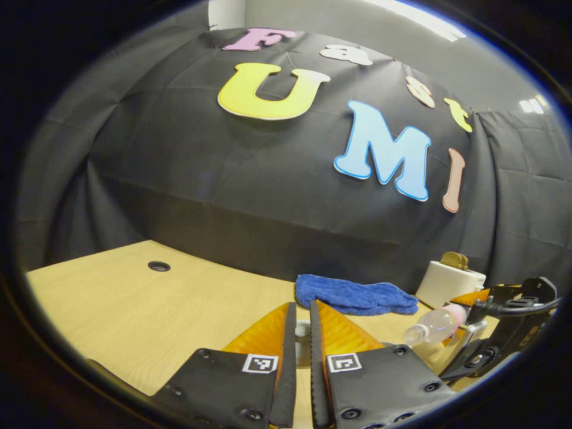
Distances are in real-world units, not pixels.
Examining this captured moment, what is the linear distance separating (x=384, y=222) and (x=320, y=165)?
0.914ft

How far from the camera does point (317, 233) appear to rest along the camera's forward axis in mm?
522

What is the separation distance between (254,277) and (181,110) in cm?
64.4

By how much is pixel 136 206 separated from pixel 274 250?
481 mm

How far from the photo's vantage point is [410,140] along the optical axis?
538 millimetres

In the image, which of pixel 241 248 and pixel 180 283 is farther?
pixel 241 248

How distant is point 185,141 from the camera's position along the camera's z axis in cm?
47.5

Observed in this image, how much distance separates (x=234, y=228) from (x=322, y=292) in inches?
11.67

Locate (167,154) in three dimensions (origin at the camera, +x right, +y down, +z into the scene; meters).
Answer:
(-0.362, -0.208, 0.472)

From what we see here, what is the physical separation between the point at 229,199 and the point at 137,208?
1.090 feet

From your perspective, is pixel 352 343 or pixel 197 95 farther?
pixel 197 95

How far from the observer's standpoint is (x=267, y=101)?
0.495m

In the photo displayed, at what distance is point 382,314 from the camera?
37.0 cm

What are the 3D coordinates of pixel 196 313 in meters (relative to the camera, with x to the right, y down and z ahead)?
(-0.151, 0.182, 0.249)

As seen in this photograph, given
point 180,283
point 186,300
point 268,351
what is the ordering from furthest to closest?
point 180,283 > point 186,300 > point 268,351

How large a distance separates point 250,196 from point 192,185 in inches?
6.87

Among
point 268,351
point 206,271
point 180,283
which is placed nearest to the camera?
point 268,351

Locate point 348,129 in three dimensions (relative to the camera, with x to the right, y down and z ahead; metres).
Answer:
(0.196, -0.311, 0.530)

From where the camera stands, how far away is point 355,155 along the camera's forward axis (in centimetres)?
52.7

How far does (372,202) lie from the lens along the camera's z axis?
53.0 cm

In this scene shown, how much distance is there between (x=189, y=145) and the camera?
0.478m

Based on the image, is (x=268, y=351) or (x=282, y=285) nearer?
(x=268, y=351)

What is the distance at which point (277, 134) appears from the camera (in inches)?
20.18
